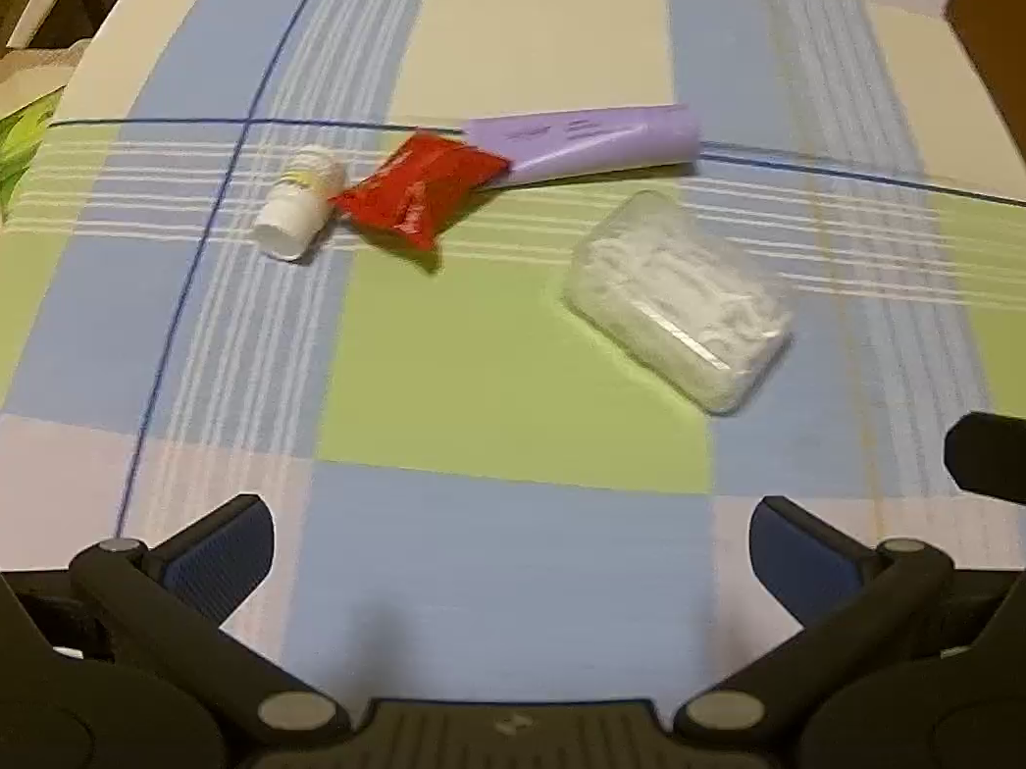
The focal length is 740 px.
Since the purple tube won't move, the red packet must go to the right in the image to meet it.
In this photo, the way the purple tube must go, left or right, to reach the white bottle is left.
